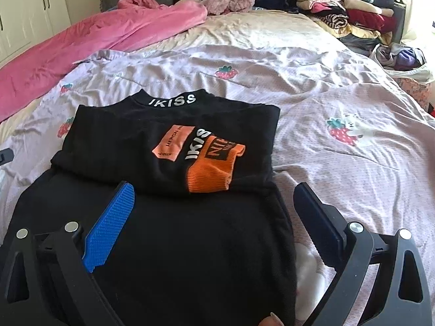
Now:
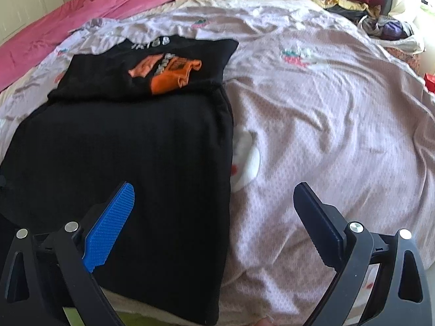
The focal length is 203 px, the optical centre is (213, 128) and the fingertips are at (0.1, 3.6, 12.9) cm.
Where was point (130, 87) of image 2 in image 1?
[157, 175]
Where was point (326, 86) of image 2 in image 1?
[377, 173]
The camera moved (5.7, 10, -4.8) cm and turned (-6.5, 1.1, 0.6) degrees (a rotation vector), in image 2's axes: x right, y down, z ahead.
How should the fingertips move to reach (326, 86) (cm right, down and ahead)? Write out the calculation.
In image 1: (377, 173)
Lens distortion: too large to triangulate
Depth by eye ≈ 27.1 cm
Right of the camera ≈ 17.2 cm
Down from the camera ≈ -6.4 cm
From the fingertips = (right, down, depth) - fingertips = (17.2, -6.4, 27.1) - (0.1, 3.6, 12.9) = (17.1, -10.0, 14.2) cm
Is that point where the fingertips would close? no
